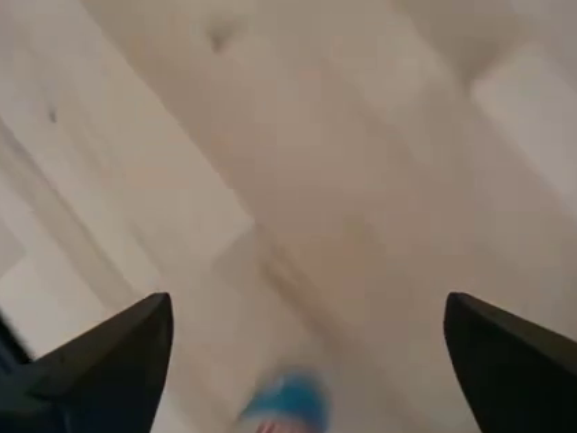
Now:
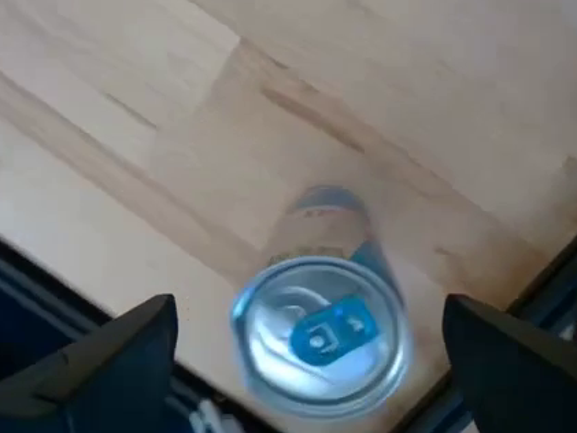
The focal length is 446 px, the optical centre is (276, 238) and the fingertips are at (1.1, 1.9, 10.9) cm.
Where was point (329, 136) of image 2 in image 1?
[307, 325]
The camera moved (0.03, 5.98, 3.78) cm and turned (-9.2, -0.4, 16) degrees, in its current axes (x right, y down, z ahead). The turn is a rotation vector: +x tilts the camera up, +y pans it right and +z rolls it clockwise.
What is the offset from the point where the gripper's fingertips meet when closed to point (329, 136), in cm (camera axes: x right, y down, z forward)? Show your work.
Same point in image 1: (307, 325)
Lens distortion: small
With the camera's turn undone = (307, 325) rotated by (9.2, 0.4, -16) degrees = (322, 241)
Parallax in y = 241 − 136 = 105 px
Pixels from centre = 241 − 238 = 3 px
Depth = (focal length × move down − pixels from centre × move ahead) / parallax = (446 × 5.98 − 3 × 3.78) / 105 = (2667.08 − 11.34) / 105 = 2655.74 / 105 = 25.3 cm
Right of the camera = (x − centre x) × depth / focal length = (329 − 276) × 25.3 / 446 = 3.0 cm
Down from the camera = (y − centre y) × depth / focal length = (136 − 238) × 25.3 / 446 = -5.8 cm
Offset = (right, down, depth) − fingertips = (3.0, -5.8, 25.3) − (1.1, 1.9, 10.9) = (1.9, -7.7, 14.4) cm
Would closing now pinch that exact spot? no
